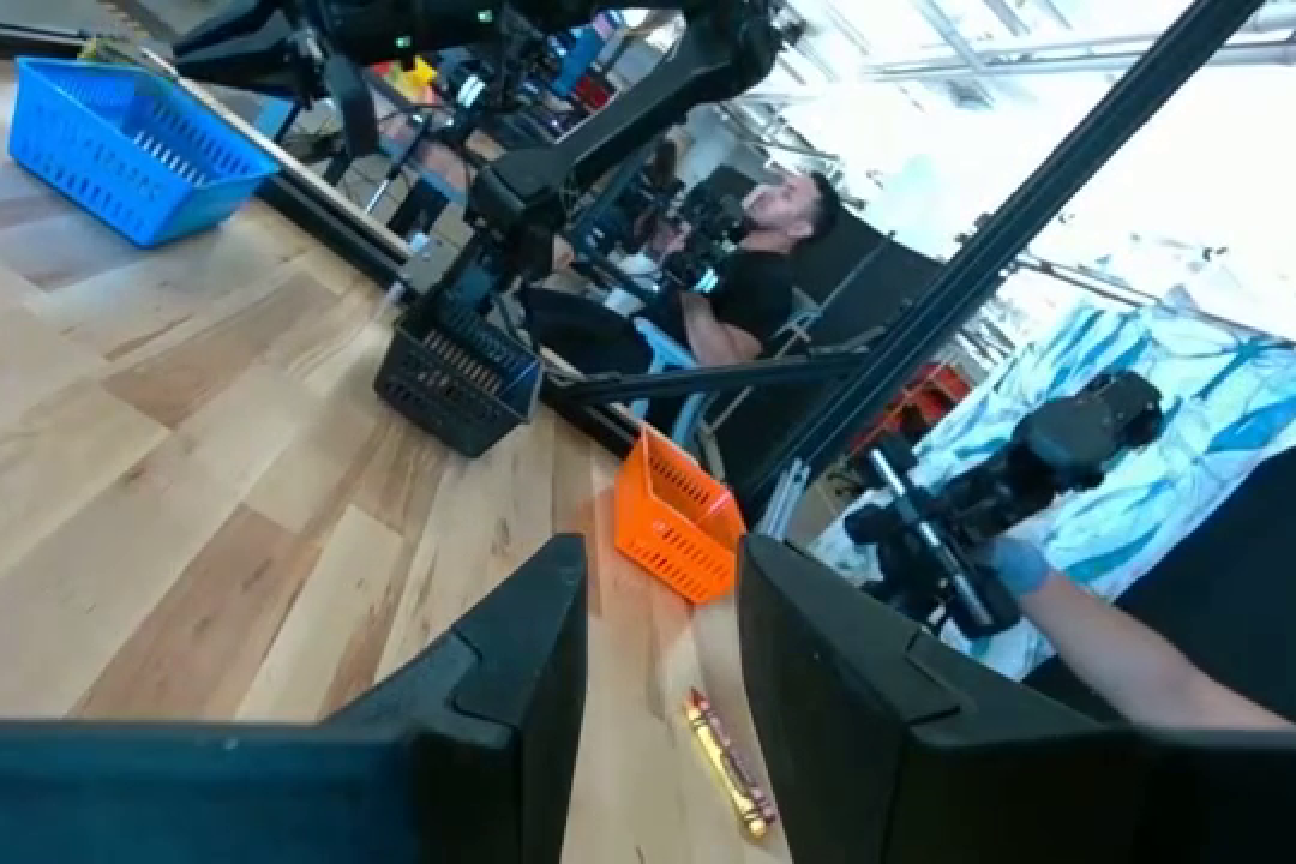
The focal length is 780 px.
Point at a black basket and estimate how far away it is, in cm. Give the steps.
Pixel: (459, 380)
Endpoints: (395, 336), (526, 420)
Span in the image = √((526 - 395)² + (420 - 336)²) = 156 px
Physical span ≈ 10.5 cm
Distance from the camera = focal length · physical span / span in the image = 780 · 10.5 / 156 = 52.5 cm
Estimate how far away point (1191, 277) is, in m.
2.615
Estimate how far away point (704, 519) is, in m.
0.718
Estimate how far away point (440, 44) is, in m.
0.529
